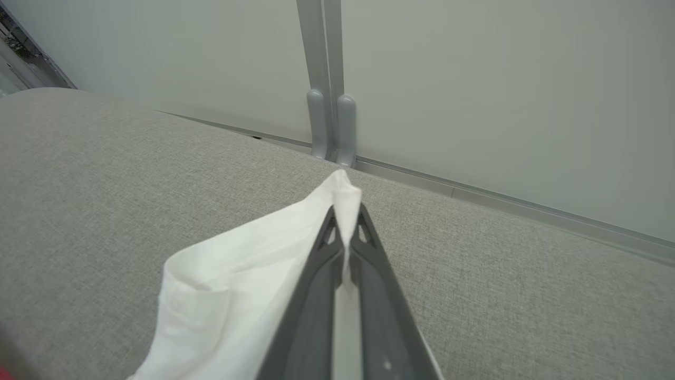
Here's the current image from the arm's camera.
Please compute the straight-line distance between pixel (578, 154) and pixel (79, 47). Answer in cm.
123cm
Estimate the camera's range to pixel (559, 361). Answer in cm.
15cm
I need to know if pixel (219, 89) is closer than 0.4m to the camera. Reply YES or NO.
NO
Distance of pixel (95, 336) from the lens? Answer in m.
0.16m
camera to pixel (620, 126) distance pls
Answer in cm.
37cm
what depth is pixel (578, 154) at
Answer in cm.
43cm
